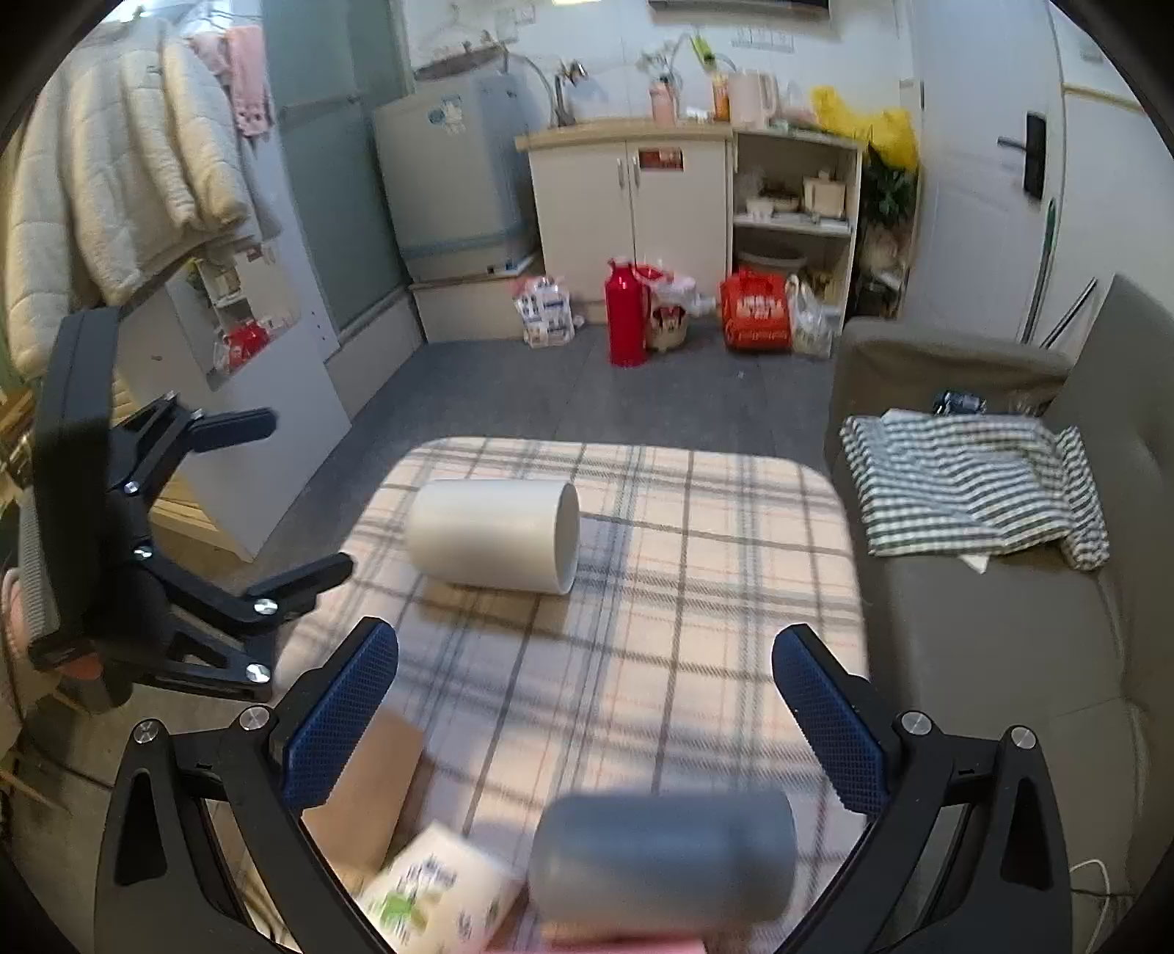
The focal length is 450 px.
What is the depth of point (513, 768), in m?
0.21
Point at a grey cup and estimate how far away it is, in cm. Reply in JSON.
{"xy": [664, 856], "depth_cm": 12.7}
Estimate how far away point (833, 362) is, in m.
1.41
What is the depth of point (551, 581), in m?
0.26
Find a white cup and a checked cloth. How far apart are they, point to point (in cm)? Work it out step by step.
White cup: at (491, 534), depth ≈ 25.8 cm
Checked cloth: at (968, 485), depth ≈ 51.4 cm
Gap in the image plane ≈ 64.5 cm
Depth gap = 51.4 - 25.8 = 25.6 cm
Straight-line distance = √(gap in the image plane² + depth gap²) = √(64.5² + 25.6²) = 69.4 cm
